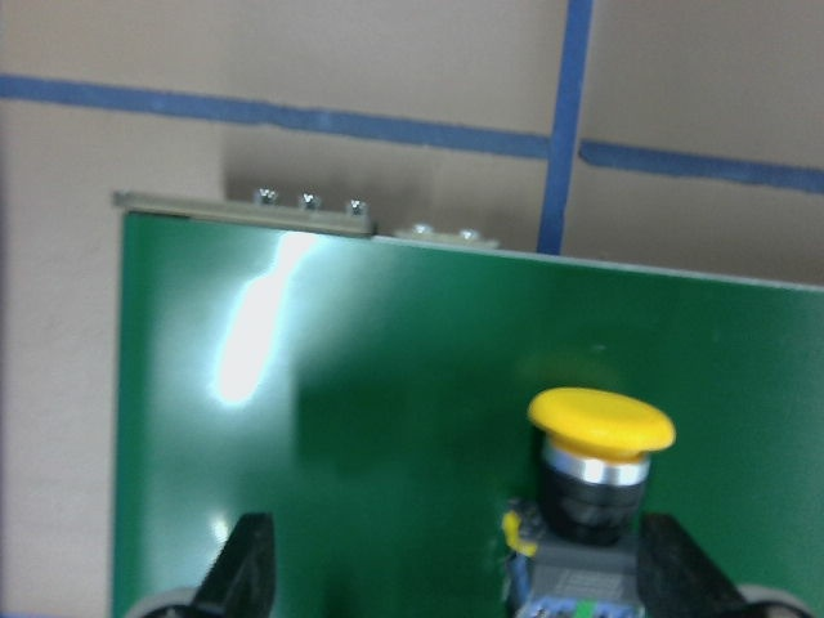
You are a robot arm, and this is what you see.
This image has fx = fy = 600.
Prompt: Give me a length estimate for the yellow button. Report lengths in centimeters. Tell me briefly.
Response: Maybe 4.3cm.

Prompt: Quick one: depth of the yellow button (centimeters)? Tell me briefly.
Response: Roughly 17.9cm.

